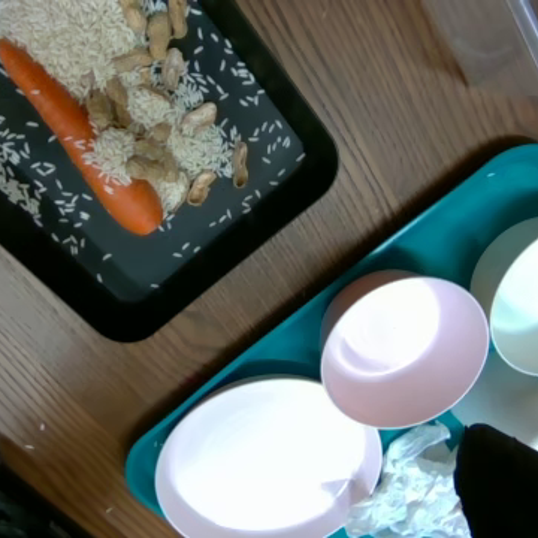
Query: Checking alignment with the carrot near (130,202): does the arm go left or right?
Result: Left.
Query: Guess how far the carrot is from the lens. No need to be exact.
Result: Approx. 291 millimeters.
